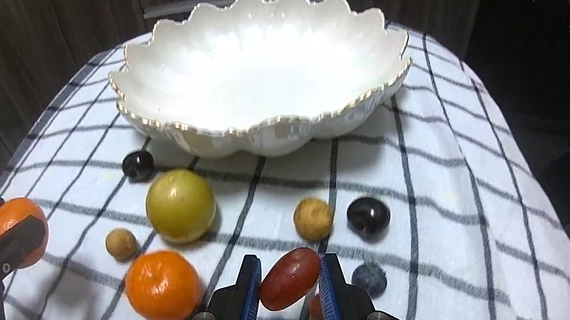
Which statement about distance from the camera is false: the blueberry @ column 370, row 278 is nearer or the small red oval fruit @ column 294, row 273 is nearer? the blueberry is nearer
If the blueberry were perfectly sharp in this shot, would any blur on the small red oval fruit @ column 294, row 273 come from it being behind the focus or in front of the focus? in front of the focus
